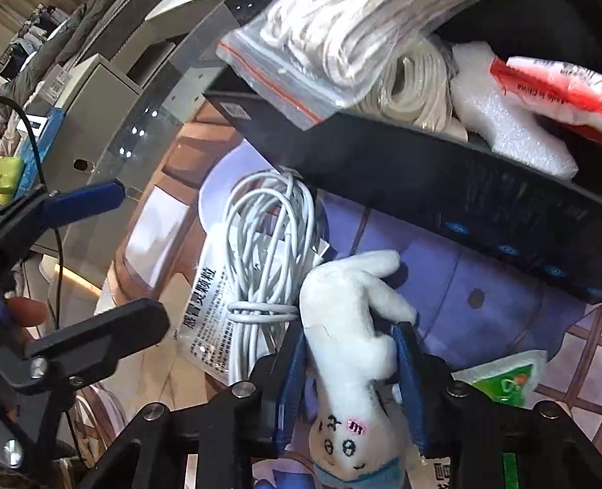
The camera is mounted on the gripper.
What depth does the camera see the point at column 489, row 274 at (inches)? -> 4.5 inches
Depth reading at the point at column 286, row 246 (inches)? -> 5.5 inches
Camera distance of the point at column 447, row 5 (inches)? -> 3.3 inches
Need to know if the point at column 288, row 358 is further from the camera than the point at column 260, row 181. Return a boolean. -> false
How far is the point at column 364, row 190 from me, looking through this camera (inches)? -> 5.0 inches
